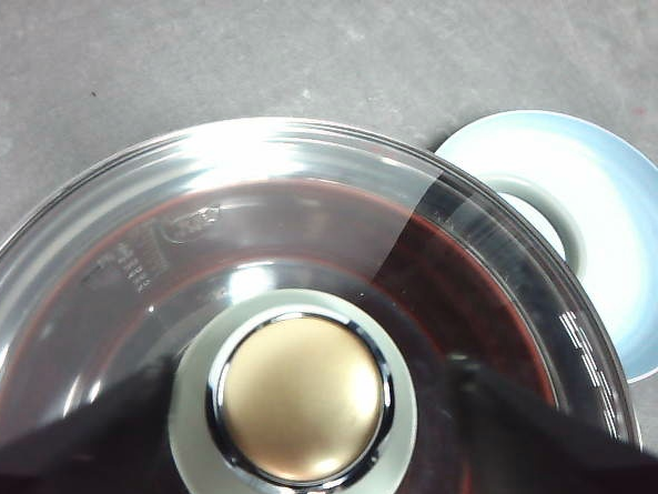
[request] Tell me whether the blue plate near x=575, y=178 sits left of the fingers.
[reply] nope
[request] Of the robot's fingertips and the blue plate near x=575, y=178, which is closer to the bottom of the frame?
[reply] the robot's fingertips
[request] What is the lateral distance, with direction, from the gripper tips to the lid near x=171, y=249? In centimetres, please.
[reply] 6 cm left
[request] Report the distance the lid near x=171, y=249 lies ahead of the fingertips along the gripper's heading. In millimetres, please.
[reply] 96 mm
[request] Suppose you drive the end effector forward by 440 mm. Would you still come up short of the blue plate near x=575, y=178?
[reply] nope
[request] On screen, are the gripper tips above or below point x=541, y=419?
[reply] above
